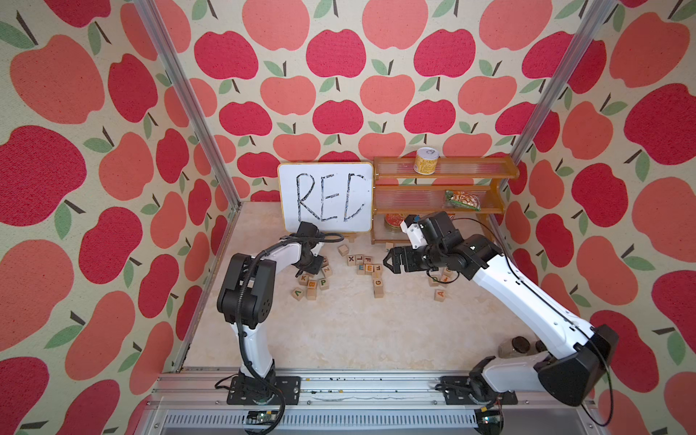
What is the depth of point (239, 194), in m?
1.238
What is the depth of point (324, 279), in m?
0.960
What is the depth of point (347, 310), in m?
0.909
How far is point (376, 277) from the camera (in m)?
0.955
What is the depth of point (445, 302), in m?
0.924
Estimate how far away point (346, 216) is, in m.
1.029
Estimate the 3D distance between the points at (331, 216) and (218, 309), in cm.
57.3
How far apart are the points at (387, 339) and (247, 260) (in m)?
0.526
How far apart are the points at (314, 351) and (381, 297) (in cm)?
28.5
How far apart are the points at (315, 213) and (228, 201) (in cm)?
47.9
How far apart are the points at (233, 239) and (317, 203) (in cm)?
39.9
